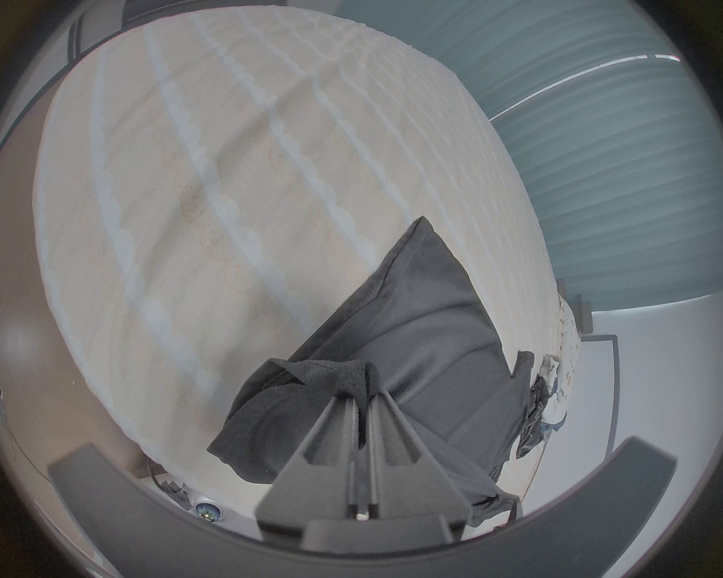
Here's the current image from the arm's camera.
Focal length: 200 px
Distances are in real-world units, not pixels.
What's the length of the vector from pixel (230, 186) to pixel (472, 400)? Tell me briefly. Straight-line distance, pixel (230, 186) to pixel (472, 400): 14.4 inches.
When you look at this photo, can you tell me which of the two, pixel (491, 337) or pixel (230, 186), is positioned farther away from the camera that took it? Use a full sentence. Depth comparison of pixel (491, 337) and pixel (230, 186): the farther is pixel (491, 337).
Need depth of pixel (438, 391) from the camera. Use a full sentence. The distance between the lens and pixel (438, 391) is 7.7 inches.
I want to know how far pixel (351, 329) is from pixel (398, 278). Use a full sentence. The straight-line distance between pixel (351, 329) and pixel (398, 278) is 2.6 inches.
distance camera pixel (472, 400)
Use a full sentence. From the viewpoint of this photo, pixel (472, 400) is 9.2 inches away.
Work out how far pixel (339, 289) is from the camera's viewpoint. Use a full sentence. Along the camera's viewing axis, pixel (339, 289) is 6.0 inches out.
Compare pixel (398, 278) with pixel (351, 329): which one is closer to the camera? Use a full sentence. Comparing pixel (398, 278) and pixel (351, 329), the smaller distance from the camera belongs to pixel (351, 329).
